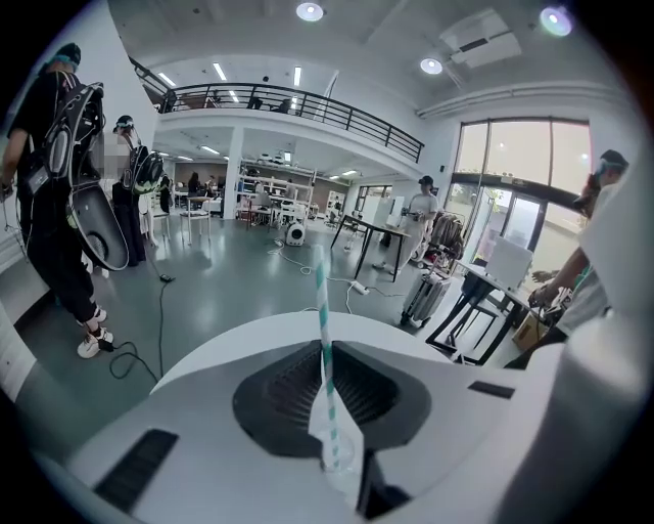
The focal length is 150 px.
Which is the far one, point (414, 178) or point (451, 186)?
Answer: point (414, 178)
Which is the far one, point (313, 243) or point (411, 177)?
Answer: point (411, 177)
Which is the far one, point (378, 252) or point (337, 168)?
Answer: point (337, 168)
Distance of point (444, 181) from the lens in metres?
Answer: 3.52
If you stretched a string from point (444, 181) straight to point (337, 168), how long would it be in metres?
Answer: 3.78
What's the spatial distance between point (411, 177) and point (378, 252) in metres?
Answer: 2.98
